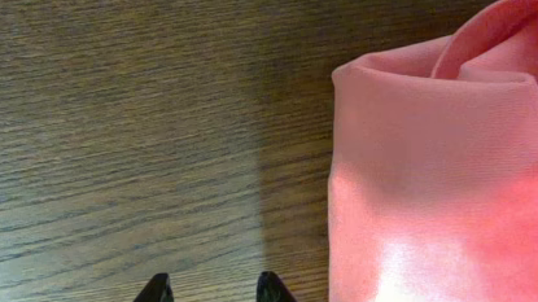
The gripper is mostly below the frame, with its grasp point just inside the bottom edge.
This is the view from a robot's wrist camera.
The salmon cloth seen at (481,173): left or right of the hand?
Right.

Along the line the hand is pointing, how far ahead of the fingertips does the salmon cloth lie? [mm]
17 mm.

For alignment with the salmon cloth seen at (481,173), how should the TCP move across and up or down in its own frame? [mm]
64 mm right, 22 mm up.

